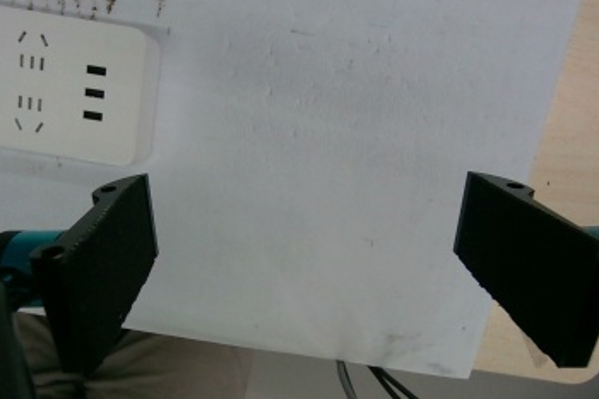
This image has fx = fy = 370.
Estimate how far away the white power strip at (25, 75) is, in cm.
23.0
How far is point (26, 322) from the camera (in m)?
0.480
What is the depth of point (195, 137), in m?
0.264
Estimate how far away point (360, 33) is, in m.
0.250
